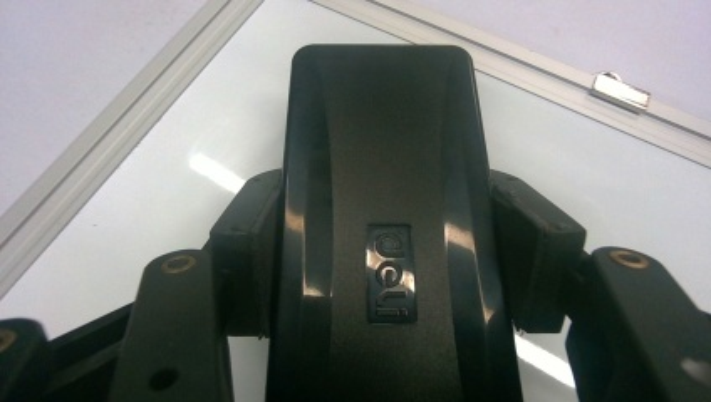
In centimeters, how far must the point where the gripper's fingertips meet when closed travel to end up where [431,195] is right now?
3.6

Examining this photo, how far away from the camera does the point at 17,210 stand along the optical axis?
11.8 centimetres

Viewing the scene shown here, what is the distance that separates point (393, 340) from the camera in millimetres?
67

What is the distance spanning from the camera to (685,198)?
0.371 ft

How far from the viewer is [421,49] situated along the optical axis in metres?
0.090

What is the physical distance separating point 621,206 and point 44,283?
6.95 inches

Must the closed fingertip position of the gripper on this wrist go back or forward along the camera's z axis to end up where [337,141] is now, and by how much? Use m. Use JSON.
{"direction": "back", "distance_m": 0.030}

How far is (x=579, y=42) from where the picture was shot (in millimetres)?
147

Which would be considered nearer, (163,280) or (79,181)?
(163,280)

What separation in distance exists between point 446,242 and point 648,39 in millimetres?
145

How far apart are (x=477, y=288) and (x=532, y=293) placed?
0.010 meters

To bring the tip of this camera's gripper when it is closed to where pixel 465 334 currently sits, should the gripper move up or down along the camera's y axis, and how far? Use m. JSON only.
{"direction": "down", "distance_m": 0.019}

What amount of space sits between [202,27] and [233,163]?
5.8 cm

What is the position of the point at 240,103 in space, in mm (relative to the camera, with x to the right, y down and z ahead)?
(-40, -34, 127)

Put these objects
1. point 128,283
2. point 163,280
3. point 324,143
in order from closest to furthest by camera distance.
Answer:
point 163,280 < point 324,143 < point 128,283

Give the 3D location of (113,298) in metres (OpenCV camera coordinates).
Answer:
(-0.070, 0.029, 0.105)

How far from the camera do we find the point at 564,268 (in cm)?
6.7

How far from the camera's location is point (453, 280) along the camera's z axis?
7.1cm

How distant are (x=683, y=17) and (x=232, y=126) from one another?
187 mm

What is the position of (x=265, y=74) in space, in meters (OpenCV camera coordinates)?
(-0.032, -0.045, 0.131)

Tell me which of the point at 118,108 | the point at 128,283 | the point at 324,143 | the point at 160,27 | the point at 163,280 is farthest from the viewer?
the point at 160,27

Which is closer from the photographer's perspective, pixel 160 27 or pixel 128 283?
pixel 128 283

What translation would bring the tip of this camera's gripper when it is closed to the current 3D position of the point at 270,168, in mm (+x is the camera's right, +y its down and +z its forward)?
(-36, -17, 5)

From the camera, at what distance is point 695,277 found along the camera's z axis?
10.5cm

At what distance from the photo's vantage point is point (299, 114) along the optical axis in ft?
0.279

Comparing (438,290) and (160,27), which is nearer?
(438,290)

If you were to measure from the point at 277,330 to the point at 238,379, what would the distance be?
0.032 m
